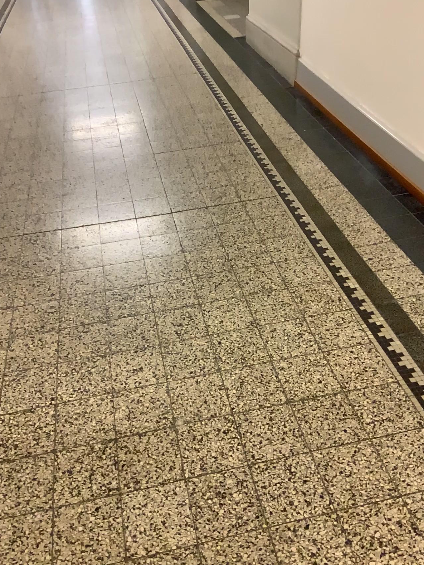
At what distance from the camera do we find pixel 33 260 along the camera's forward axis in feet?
8.66

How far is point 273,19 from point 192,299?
11.7 feet

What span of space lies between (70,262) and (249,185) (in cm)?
117

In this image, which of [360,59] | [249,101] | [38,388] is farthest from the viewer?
[249,101]

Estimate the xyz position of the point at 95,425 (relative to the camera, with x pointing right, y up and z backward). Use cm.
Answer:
(-40, -49, -182)

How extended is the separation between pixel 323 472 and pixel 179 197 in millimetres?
1855

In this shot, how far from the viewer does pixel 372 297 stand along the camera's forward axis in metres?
2.27

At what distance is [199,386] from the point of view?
1946mm

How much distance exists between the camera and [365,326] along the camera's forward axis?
213cm

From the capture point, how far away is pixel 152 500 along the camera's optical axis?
5.24ft

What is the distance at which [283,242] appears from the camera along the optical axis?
2645mm

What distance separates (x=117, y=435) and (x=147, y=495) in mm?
248

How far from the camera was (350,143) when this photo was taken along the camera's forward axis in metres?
3.48

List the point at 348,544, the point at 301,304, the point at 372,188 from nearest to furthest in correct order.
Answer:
the point at 348,544, the point at 301,304, the point at 372,188

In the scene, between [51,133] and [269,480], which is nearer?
[269,480]

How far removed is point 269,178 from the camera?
320cm

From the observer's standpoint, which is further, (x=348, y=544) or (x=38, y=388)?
(x=38, y=388)

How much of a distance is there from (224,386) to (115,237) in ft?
3.80

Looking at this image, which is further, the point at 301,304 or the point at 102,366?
the point at 301,304

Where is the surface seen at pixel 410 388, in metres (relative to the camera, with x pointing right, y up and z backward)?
(0.70, -0.37, -1.88)

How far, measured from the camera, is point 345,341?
2076 millimetres

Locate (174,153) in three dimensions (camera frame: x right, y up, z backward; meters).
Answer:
(-0.25, 0.87, -3.54)

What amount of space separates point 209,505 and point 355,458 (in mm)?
478
